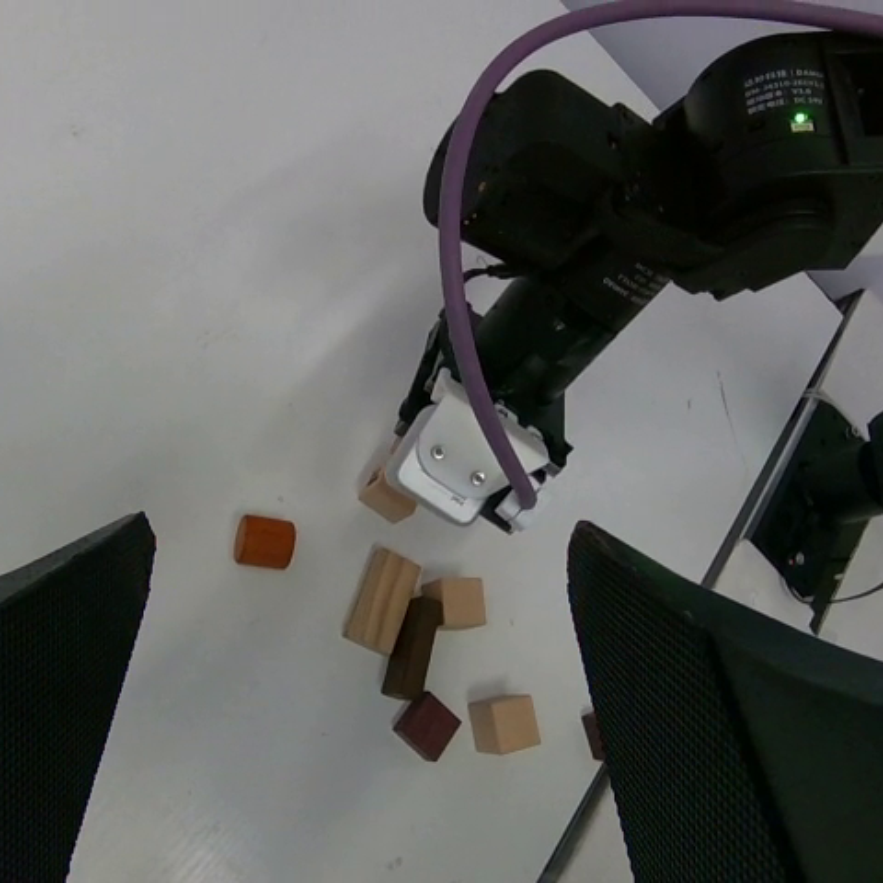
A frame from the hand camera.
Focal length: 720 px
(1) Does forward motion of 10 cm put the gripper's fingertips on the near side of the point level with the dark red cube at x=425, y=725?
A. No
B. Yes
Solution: A.
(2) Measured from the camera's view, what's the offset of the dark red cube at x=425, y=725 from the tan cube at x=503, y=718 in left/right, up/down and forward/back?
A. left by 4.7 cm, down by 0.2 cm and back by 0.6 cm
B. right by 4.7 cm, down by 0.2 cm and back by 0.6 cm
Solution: A.
